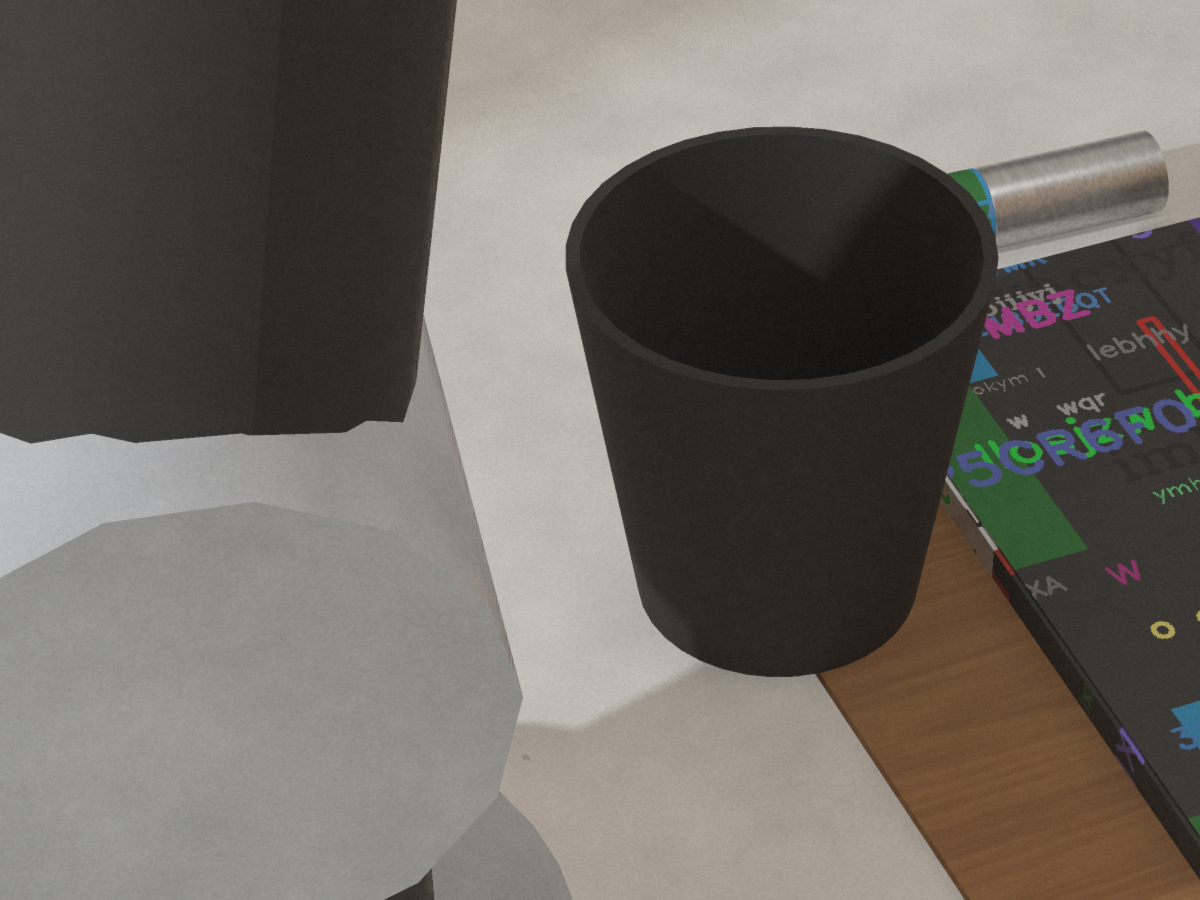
(1) Give me the depth of the cup at [780, 469]. Report lengths in metres.
Solution: Looking through the camera, the cup at [780, 469] is about 0.677 metres away.
(2) For this image, determine the depth of the surface at [1182, 568]. Report lengths in metres.
Solution: In camera coordinates, the surface at [1182, 568] has a depth of 0.738 metres.
(3) Along the viewing direction, how far away is the battery at [1070, 187]? Report lengths in metres.
Solution: The distance from the camera to the battery at [1070, 187] is 0.835 metres.
(4) In this picture, how far from the camera is the surface at [428, 677]? Report lengths in metres.
Solution: In camera coordinates, the surface at [428, 677] has a depth of 0.522 metres.
